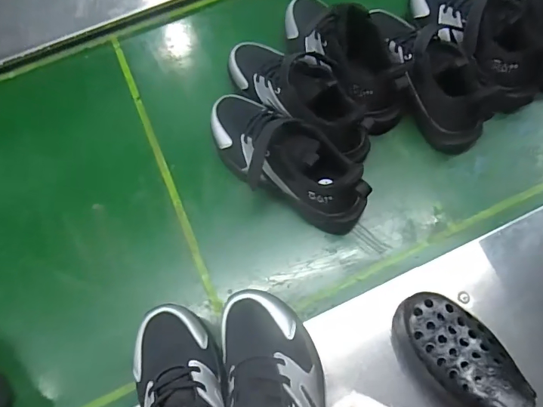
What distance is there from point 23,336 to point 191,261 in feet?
0.748

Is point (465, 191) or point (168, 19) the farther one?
point (168, 19)

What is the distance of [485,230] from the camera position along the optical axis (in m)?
0.560

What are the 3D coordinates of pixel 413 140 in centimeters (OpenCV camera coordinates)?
(20.9, -9.2, 62.7)

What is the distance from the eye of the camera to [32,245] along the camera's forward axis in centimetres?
59.4

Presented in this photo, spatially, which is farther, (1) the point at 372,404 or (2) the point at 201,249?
(2) the point at 201,249

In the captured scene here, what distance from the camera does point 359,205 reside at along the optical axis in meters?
0.561

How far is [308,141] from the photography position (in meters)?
0.519

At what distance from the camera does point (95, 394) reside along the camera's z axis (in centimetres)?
55.4

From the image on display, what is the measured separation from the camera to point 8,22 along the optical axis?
2.368 feet

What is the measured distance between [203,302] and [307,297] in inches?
5.25

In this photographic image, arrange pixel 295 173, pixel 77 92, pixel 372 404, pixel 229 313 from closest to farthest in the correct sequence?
pixel 372 404, pixel 229 313, pixel 295 173, pixel 77 92

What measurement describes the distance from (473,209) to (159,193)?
0.434 meters

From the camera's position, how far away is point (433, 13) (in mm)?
648

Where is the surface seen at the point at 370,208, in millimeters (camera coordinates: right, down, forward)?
(138, 6, 597)

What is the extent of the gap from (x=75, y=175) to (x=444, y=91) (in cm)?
52.8

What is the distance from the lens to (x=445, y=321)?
0.443m

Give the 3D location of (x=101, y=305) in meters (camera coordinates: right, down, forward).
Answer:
(-0.222, 0.133, 0.576)

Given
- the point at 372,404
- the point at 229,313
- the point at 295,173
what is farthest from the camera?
the point at 295,173

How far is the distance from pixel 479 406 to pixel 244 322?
244 millimetres

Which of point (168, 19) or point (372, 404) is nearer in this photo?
point (372, 404)

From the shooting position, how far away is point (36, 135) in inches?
26.11

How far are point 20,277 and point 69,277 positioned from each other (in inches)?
2.48
